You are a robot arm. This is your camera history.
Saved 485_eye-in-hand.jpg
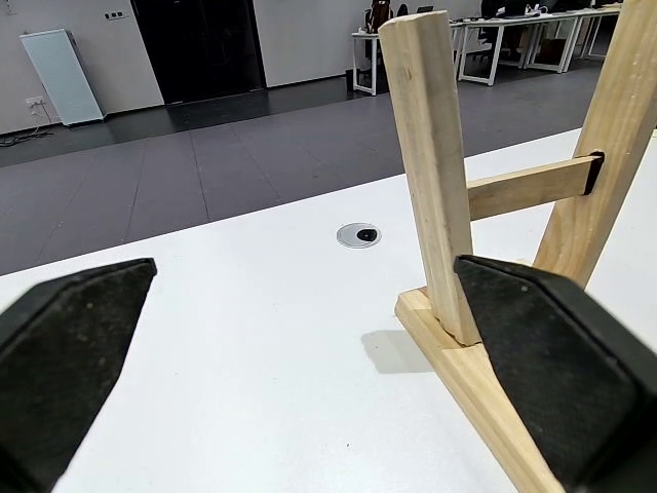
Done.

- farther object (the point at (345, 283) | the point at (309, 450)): point at (345, 283)
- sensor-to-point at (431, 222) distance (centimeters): 19.6
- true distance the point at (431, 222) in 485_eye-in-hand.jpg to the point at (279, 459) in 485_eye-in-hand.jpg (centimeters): 18.8
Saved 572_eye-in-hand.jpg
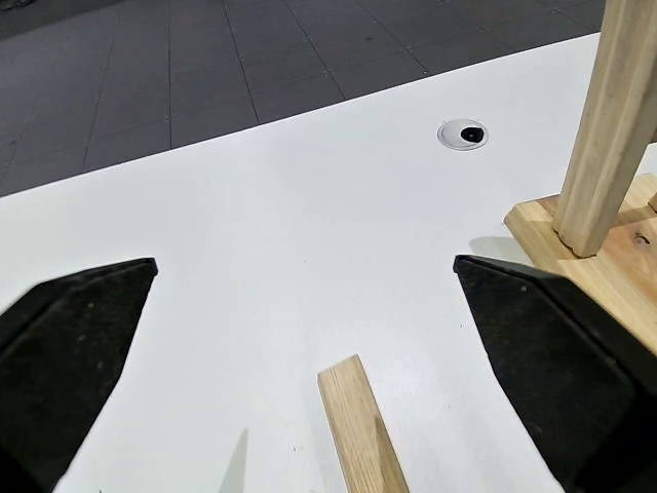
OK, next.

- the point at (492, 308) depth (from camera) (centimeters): 8.0
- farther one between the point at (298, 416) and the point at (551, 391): point at (298, 416)
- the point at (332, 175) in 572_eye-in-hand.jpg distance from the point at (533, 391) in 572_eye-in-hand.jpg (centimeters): 34.5
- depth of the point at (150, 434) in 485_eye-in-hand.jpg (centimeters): 23.4
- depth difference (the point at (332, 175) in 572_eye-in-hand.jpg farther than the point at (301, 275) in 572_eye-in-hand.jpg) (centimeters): 7.3
